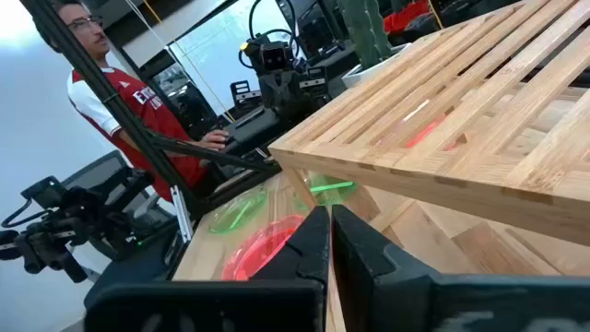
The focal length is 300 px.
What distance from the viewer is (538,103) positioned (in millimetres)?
119

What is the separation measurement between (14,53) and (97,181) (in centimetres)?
168.4

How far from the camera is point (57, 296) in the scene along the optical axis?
9.141ft

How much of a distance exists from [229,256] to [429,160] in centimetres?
47.1

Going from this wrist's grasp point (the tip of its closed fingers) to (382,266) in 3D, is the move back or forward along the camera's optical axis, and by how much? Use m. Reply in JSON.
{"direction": "back", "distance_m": 0.047}

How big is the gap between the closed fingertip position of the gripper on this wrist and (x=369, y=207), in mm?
344

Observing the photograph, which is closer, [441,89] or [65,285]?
[441,89]

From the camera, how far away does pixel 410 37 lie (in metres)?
2.403

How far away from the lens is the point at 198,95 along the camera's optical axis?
11.759ft

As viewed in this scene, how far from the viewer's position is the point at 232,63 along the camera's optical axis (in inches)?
132.42

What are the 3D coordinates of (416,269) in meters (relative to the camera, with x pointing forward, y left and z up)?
(0.061, -0.024, -0.021)

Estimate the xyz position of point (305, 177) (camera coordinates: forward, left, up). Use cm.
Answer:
(34.3, -0.6, -1.2)

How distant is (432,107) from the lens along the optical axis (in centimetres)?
17.9

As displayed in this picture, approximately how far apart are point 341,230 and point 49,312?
3.928m

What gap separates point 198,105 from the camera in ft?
11.928

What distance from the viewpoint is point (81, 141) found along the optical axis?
282.6cm

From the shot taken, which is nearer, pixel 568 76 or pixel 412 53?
pixel 568 76

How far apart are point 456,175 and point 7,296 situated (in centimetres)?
406.7

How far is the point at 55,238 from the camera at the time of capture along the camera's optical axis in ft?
2.253

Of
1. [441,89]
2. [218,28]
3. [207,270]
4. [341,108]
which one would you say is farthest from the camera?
[218,28]

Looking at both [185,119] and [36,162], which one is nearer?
[36,162]

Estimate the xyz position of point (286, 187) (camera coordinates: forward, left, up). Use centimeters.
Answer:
(67.2, 3.1, -4.7)

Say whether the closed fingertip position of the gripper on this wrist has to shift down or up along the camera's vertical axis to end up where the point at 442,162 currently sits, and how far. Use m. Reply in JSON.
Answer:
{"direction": "up", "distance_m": 0.020}

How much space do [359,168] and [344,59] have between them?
94.5cm

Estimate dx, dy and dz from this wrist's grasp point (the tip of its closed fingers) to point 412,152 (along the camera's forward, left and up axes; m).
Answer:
(0.040, -0.045, 0.026)

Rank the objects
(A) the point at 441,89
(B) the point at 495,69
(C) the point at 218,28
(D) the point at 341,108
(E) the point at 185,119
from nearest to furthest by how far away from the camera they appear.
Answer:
(B) the point at 495,69
(A) the point at 441,89
(D) the point at 341,108
(C) the point at 218,28
(E) the point at 185,119

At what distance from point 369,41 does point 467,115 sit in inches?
18.59
